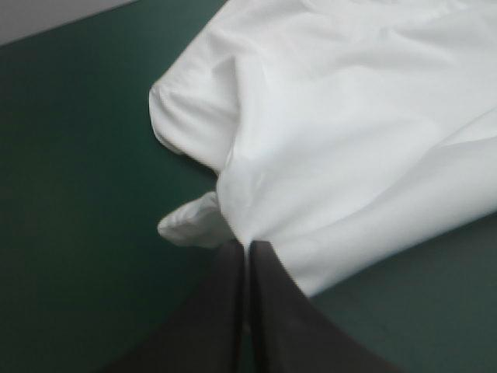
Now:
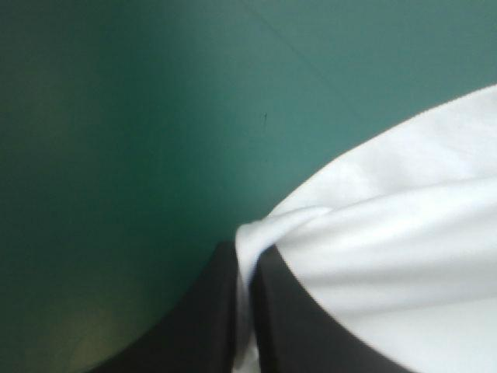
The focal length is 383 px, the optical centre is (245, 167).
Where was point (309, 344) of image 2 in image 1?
on the gripper
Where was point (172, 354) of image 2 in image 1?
on the gripper
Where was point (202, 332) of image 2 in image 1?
on the gripper
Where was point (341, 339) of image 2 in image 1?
on the gripper
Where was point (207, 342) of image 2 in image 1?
on the gripper
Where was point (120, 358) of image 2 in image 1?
on the gripper
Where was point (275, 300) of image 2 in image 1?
on the gripper
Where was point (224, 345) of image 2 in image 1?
on the gripper
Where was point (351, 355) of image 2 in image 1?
on the gripper
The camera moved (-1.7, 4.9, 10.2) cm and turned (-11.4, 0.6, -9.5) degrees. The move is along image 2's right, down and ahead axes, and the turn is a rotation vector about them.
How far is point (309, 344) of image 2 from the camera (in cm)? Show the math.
Same point in image 1: it moves with the camera, so can't triangulate
Depth: about 6.6 cm
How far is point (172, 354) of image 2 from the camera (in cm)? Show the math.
Same point in image 1: it moves with the camera, so can't triangulate
Depth: about 6.3 cm
